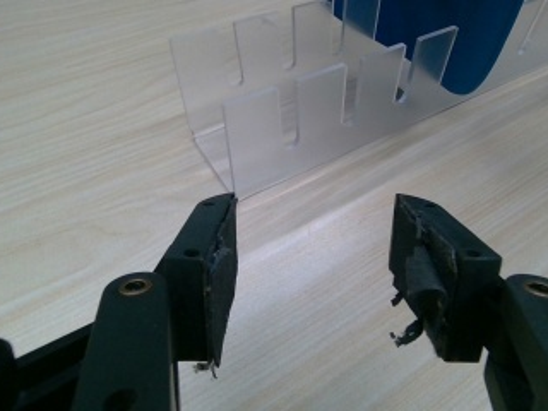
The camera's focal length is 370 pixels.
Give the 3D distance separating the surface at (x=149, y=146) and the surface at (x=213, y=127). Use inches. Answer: 1.7
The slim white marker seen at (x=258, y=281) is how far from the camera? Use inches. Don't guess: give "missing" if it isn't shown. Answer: missing
